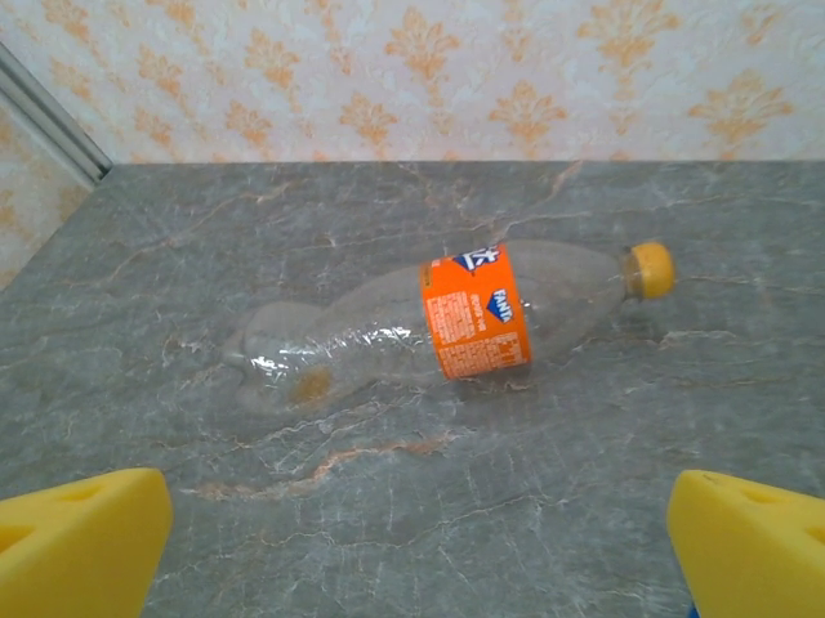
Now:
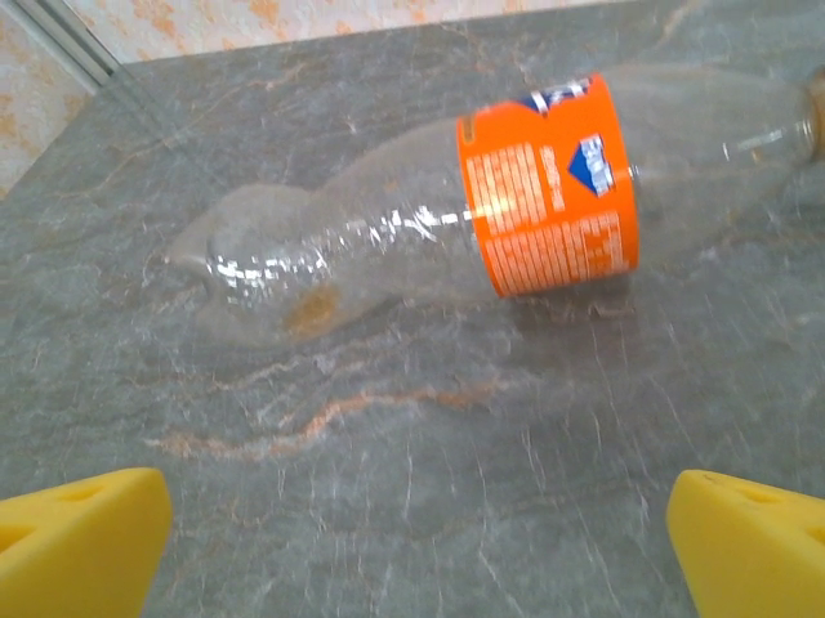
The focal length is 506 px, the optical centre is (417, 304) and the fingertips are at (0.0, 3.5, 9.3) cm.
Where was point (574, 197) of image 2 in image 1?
[491, 324]
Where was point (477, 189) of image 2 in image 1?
[433, 318]
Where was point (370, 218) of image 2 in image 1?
[363, 329]
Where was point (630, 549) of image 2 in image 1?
[531, 536]
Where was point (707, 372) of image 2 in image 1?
[575, 425]
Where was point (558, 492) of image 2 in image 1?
[488, 505]
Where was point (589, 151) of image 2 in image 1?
[499, 297]
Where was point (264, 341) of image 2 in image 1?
[278, 411]
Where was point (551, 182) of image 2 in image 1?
[477, 315]
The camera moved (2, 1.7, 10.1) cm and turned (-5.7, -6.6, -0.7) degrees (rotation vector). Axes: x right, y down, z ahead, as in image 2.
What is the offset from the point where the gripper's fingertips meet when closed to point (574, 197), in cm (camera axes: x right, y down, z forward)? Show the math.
Same point in image 1: (491, 324)
Lens distortion: small
With the camera's turn undone = (491, 324) rotated by (5.7, 6.6, 0.7) degrees = (552, 275)
Disparity in y = 275 − 197 = 78 px
Pixels from centre = 275 − 304 = -29 px
Depth = (focal length × move down − pixels from centre × move ahead) ÷ disparity = (506 × 1.7 − (-29) × 10.1) ÷ 78 = (860.2 − (-292.9)) ÷ 78 = 1153.1 ÷ 78 = 14.8 cm
Right of the camera = (x − centre x) × depth ÷ focal length = (574 − 417) × 14.8 ÷ 506 = 4.6 cm
Down from the camera = (y − centre y) × depth ÷ focal length = (197 − 304) × 14.8 ÷ 506 = -3.1 cm
Offset = (right, down, depth) − fingertips = (4.6, -3.1, 14.8) − (0.0, 3.5, 9.3) = (4.6, -6.6, 5.5) cm
Between the fingers? no
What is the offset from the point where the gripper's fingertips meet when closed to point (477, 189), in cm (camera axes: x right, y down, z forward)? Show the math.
Same point in image 1: (433, 318)
Lens distortion: small
With the camera's turn undone = (433, 318) rotated by (5.7, 6.6, 0.7) degrees = (492, 268)
Disparity in y = 268 − 189 = 79 px
Pixels from centre = 268 − 304 = -36 px
Depth = (focal length × move down − pixels from centre × move ahead) ÷ disparity = (506 × 1.7 − (-36) × 10.1) ÷ 79 = (860.2 − (-363.6)) ÷ 79 = 1223.8 ÷ 79 = 15.5 cm
Right of the camera = (x − centre x) × depth ÷ focal length = (477 − 417) × 15.5 ÷ 506 = 1.8 cm
Down from the camera = (y − centre y) × depth ÷ focal length = (189 − 304) × 15.5 ÷ 506 = -3.5 cm
Offset = (right, down, depth) − fingertips = (1.8, -3.5, 15.5) − (0.0, 3.5, 9.3) = (1.8, -7.0, 6.2) cm
Between the fingers? no
